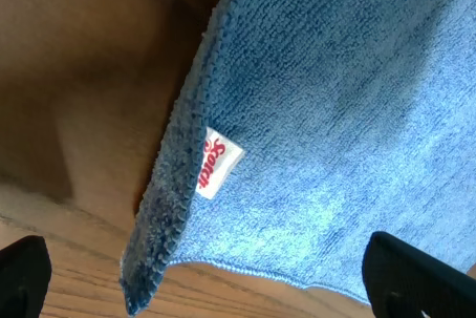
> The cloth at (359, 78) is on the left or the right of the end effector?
right
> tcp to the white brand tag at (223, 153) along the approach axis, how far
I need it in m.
0.027 m
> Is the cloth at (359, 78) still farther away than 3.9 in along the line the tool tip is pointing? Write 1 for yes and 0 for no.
0
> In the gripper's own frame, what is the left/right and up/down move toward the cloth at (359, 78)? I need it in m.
right by 0.059 m, up by 0.034 m
